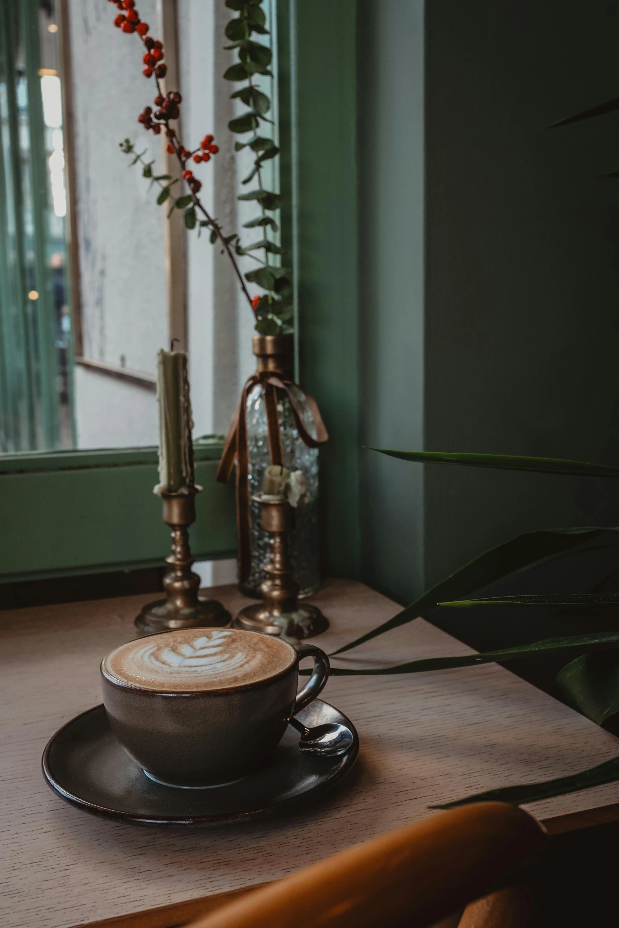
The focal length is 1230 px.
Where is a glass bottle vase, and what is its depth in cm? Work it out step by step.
Position in the image: (292, 459)
Edges: (274, 337), (300, 595)
Apparent span = sqrt((300 - 274)^2 + (595 - 337)^2) = 259 px
Actual span ≈ 19.2 cm
Depth = focal length * actual span / apparent span = 1230 * 19.2 / 259 = 91.2 cm
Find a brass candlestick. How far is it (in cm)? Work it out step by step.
Position in the image: (280, 583)
Edges: (273, 499), (284, 637)
Apparent span = sqrt((284 - 273)^2 + (637 - 499)^2) = 138 px
Actual span ≈ 9.2 cm
Depth = focal length * actual span / apparent span = 1230 * 9.2 / 138 = 82.0 cm
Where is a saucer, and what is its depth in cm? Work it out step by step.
Position in the image: (154, 802)
Edges: (46, 777), (349, 771)
Apparent span = sqrt((349 - 46)^2 + (777 - 771)^2) = 303 px
Actual span ≈ 15.1 cm
Depth = focal length * actual span / apparent span = 1230 * 15.1 / 303 = 61.3 cm
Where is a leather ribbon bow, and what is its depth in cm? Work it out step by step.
Position in the image: (274, 444)
Edges: (240, 578), (283, 374)
Apparent span = sqrt((283 - 240)^2 + (578 - 374)^2) = 208 px
Actual span ≈ 15.2 cm
Depth = focal length * actual span / apparent span = 1230 * 15.2 / 208 = 89.9 cm
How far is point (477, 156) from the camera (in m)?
0.832
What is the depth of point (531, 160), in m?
0.849
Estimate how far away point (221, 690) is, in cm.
58.6
